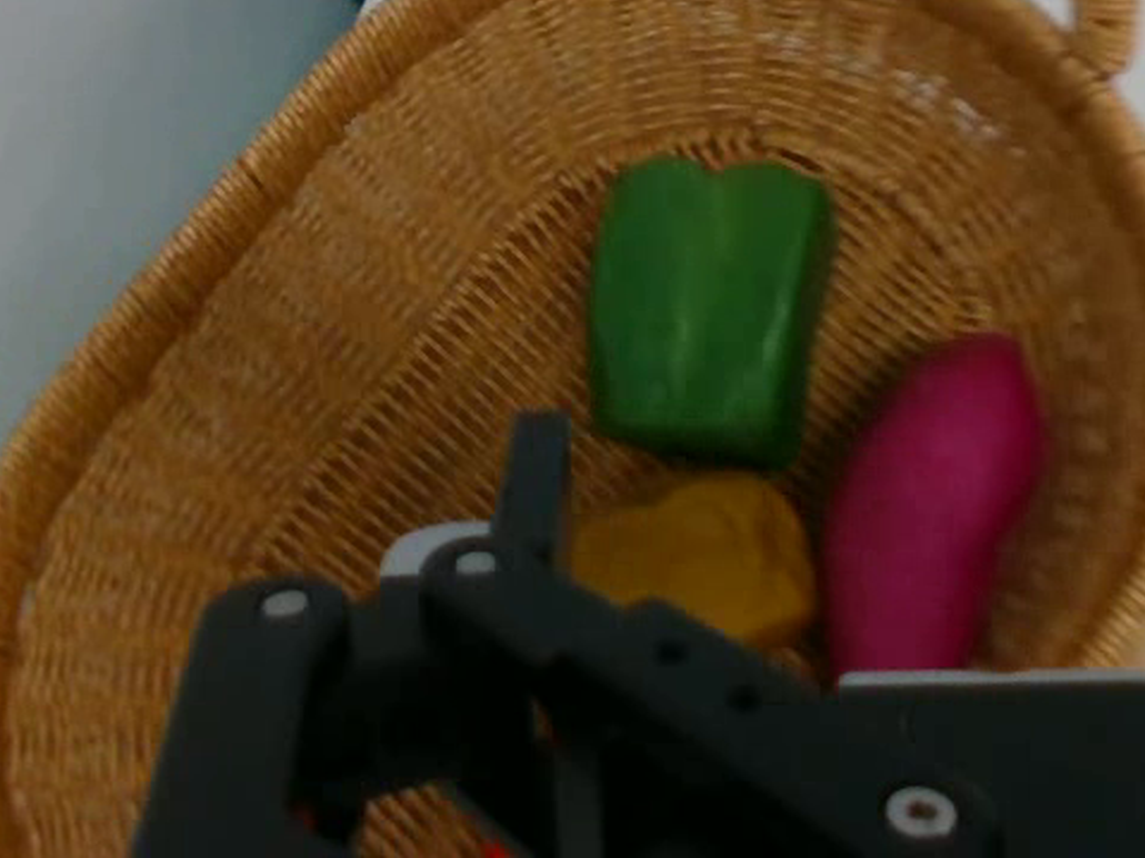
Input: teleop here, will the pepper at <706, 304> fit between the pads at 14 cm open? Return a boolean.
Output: True
